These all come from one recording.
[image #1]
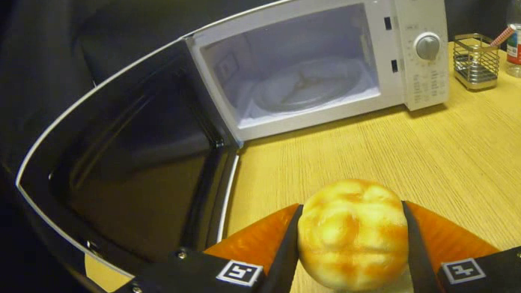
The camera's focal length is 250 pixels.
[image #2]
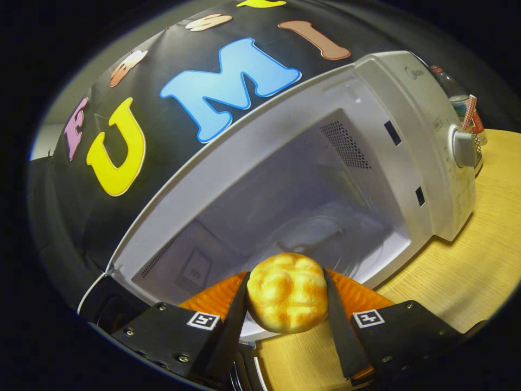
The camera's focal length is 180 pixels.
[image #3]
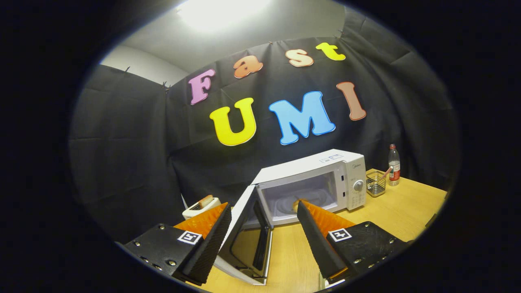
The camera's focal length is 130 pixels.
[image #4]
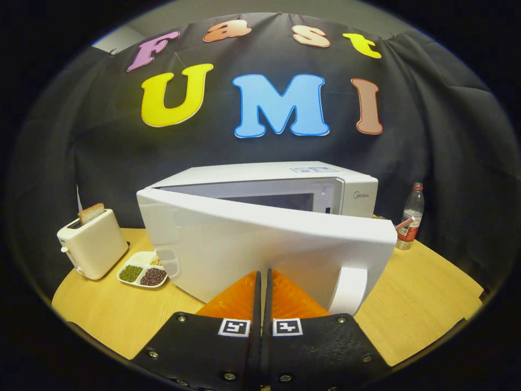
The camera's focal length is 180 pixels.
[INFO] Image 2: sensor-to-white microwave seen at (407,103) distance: 7.5 cm
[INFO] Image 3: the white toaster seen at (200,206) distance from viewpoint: 46.7 cm
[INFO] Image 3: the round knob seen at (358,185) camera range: 35.7 cm
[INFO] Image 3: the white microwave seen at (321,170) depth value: 39.6 cm
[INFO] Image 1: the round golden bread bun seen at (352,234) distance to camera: 10.2 cm
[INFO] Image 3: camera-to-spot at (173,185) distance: 75.2 cm
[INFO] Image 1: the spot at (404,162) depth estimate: 27.4 cm
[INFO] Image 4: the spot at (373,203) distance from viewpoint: 26.2 cm
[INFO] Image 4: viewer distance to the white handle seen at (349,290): 9.5 cm
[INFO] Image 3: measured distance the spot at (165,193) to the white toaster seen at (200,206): 43.6 cm
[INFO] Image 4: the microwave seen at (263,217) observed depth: 13.4 cm
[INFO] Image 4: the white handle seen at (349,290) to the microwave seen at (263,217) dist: 9.1 cm
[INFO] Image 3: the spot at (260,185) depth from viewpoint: 41.2 cm
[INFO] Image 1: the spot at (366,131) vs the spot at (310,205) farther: The spot at (366,131)
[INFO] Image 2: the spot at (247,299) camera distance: 10.3 cm
